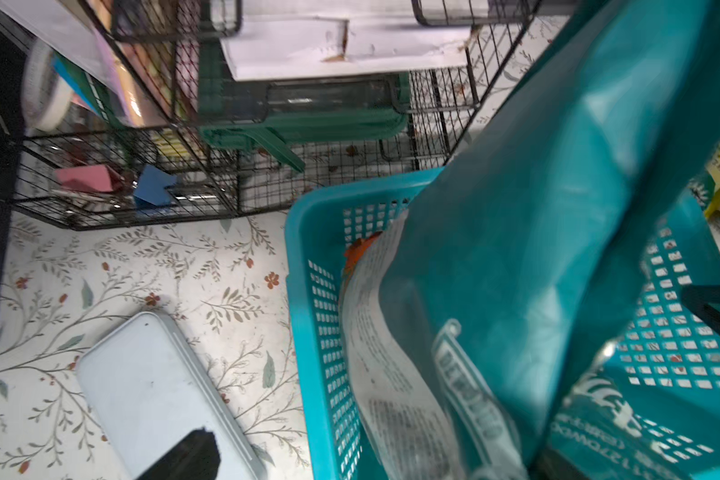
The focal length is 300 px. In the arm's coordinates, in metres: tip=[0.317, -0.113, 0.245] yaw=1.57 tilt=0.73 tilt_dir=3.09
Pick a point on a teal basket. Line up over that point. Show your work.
Teal basket: at (714, 417)
Going straight down, the gripper lands at: (346, 387)
Offset right in the picture ≈ 0.315 m
Offset up in the picture ≈ -0.026 m
Picture right, in the arm's axes = (cos(yaw), sin(yaw)) = (cos(1.57), sin(1.57)) = (0.001, 1.000)
Picture up, in the arm's axes = (-sin(yaw), cos(yaw)) = (-1.000, 0.001)
Move = offset right * picture right + offset up * picture up = 0.315 * (0.001, 1.000) + (-0.026) * (-1.000, 0.001) = (0.026, 0.315) m
Target = tip + move = (0.317, -0.113) + (0.026, 0.315) = (0.343, 0.202) m
Length of the move = sqrt(0.026^2 + 0.315^2) = 0.316 m
Lined up already (within 0.02 m)? 0.316 >= 0.02, so no
